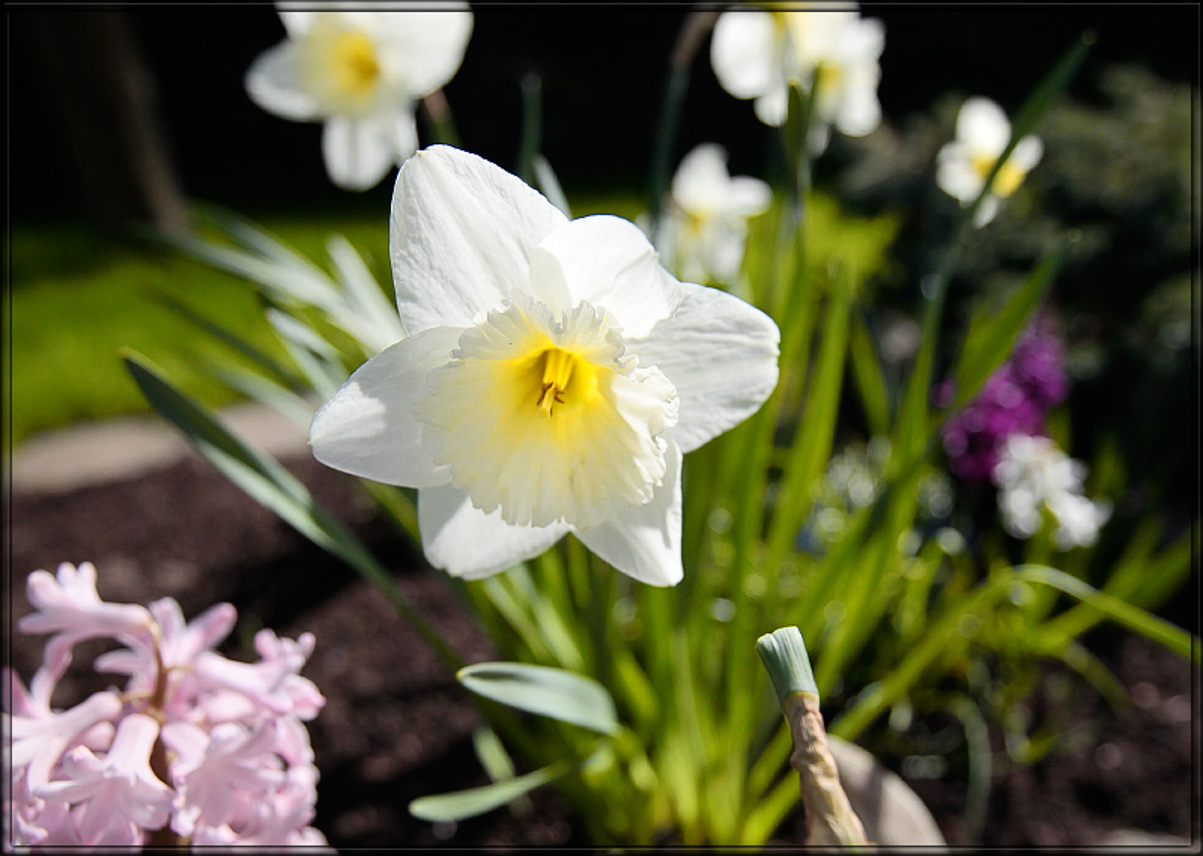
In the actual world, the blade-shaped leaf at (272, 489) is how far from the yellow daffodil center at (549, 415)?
9.0 cm
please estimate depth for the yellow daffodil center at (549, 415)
25.3 cm
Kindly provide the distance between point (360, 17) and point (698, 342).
18.7 cm
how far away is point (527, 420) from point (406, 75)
15.8 cm
